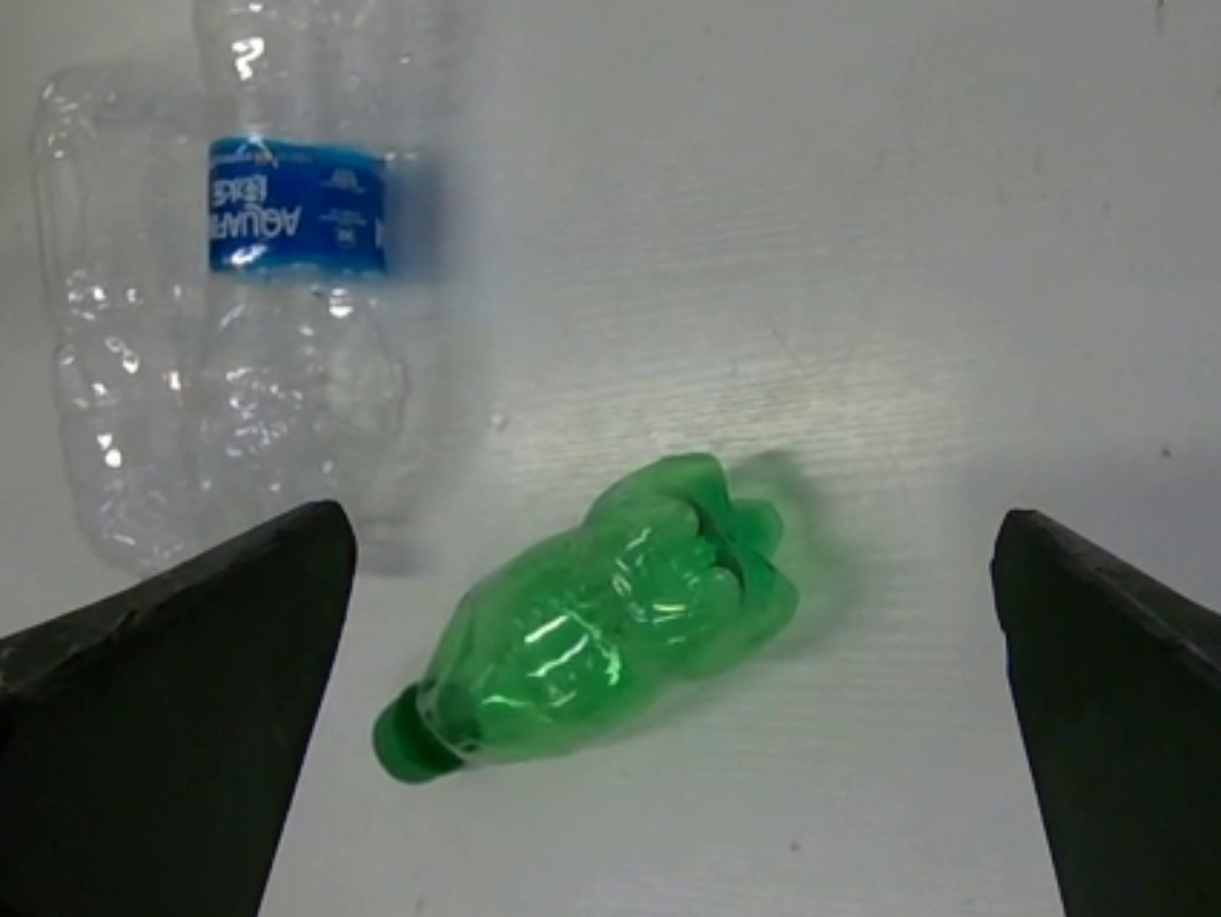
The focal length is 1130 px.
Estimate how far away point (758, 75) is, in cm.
34.5
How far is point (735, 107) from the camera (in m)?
0.35
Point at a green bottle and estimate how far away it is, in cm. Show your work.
Location: (663, 591)
Edge pixels: (531, 549), (625, 720)
Size in pixels = √((625 - 531)² + (720 - 549)²) = 195 px
Physical size ≈ 5.6 cm
Distance = focal length · physical size / size in pixels = 1130 · 5.6 / 195 = 32.5 cm
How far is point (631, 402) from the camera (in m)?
0.36
